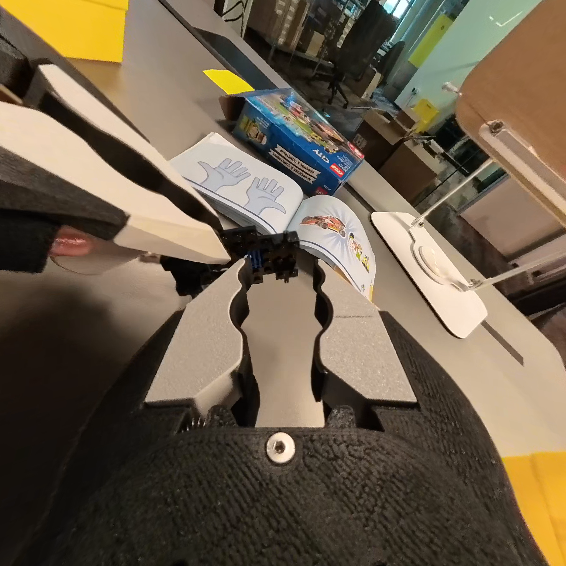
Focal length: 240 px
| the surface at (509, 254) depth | 326 cm |
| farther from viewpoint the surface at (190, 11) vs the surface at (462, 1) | The surface at (462, 1) |
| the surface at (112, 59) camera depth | 27 cm |
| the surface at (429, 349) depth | 28 cm |
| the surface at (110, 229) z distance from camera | 8 cm |
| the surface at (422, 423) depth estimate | 6 cm |
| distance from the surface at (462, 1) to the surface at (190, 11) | 650 cm |
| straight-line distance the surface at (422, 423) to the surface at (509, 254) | 446 cm |
